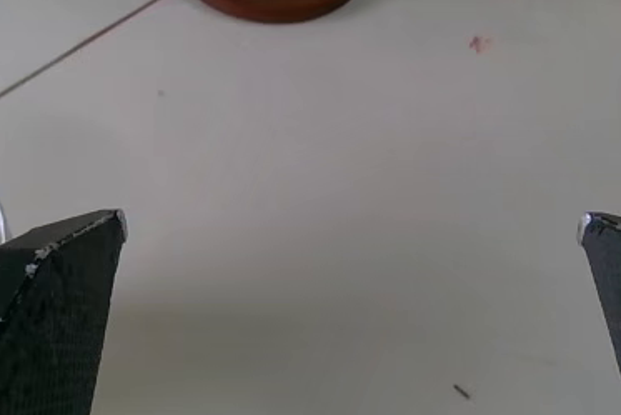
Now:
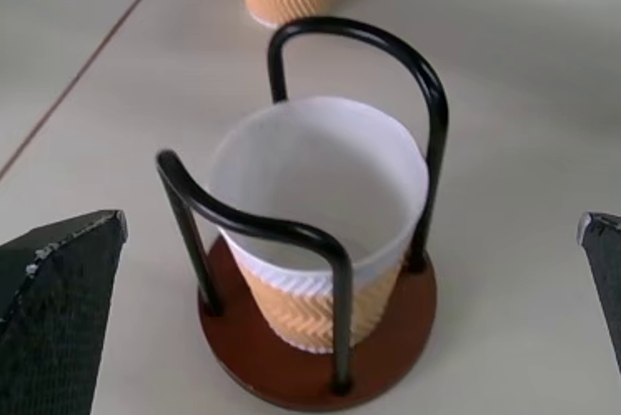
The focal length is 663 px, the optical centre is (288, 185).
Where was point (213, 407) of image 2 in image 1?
[388, 190]
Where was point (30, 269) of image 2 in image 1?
on the gripper
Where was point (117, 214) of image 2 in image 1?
on the gripper
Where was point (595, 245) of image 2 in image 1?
on the gripper
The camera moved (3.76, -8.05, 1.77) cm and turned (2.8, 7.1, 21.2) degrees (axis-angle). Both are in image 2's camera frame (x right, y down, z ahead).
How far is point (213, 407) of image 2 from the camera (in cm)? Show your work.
Same point in image 1: (388, 190)
Lens distortion: small
With the camera's turn undone = (388, 190) rotated by (-2.8, -7.1, -21.2) degrees = (308, 200)
Disparity in y = 200 − 407 = -207 px
Pixels from centre = 200 − 185 = 15 px
Depth = (focal length × move down − pixels from centre × move ahead) / disparity = (663 × (-8.05) − 15 × 1.77) / (-207) = (-5337.15 − 26.55) / (-207) = -5363.7 / (-207) = 25.9 cm
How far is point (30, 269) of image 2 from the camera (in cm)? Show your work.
Same point in image 1: it moves with the camera, so can't triangulate
Estimated depth ≈ 7.2 cm
